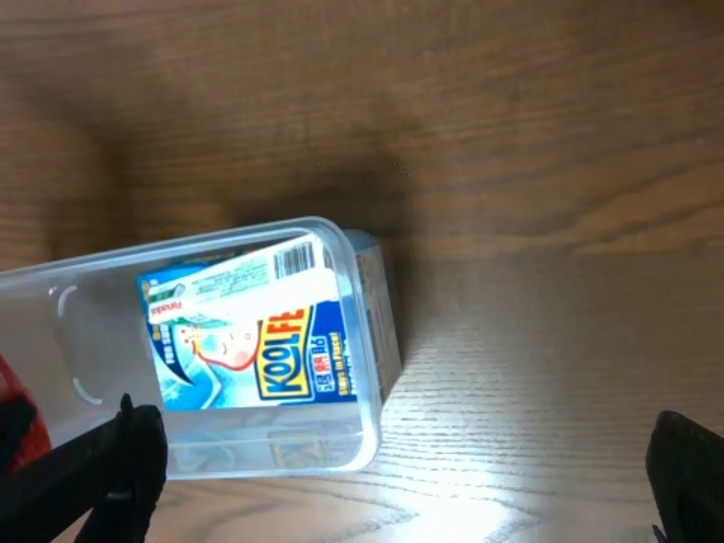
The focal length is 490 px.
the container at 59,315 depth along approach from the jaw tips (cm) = 27.8
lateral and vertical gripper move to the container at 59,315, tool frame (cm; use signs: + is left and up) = (+29.0, -13.2)
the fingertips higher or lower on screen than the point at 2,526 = higher
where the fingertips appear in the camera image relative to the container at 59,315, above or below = below
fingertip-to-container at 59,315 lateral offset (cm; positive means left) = +29.0
